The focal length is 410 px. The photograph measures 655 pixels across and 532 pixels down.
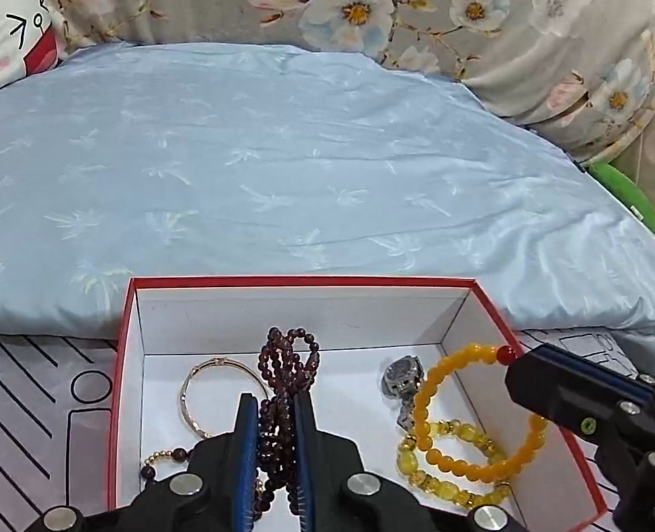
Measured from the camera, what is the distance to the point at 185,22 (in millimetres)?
790

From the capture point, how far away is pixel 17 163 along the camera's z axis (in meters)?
0.327

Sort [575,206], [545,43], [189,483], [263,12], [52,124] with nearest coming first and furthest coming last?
[189,483]
[52,124]
[575,206]
[263,12]
[545,43]

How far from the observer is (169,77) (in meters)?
0.648

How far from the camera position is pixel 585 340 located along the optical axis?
375mm

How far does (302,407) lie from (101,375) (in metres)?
0.176

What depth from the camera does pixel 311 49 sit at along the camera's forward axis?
91.8 cm

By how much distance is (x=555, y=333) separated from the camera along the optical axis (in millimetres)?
370

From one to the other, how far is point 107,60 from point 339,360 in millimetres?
765

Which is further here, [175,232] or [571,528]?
[175,232]

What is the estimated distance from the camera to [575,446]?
0.601 feet

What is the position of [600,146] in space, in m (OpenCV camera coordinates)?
(0.843, -0.372, 1.026)

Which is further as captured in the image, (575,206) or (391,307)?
(575,206)

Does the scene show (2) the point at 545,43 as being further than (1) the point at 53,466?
Yes

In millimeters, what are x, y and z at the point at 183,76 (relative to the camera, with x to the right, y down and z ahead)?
(-248, -349, 661)

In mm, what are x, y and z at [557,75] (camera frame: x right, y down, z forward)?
(655, -534, 940)

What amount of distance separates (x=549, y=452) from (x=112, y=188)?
15.17 inches

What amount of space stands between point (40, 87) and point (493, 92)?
3.520ft

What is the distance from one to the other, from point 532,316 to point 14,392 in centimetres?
40.6

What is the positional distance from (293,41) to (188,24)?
251 millimetres

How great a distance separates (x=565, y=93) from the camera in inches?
37.88

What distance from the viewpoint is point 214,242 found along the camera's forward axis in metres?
0.300

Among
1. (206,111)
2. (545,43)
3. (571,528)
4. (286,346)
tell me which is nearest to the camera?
(286,346)
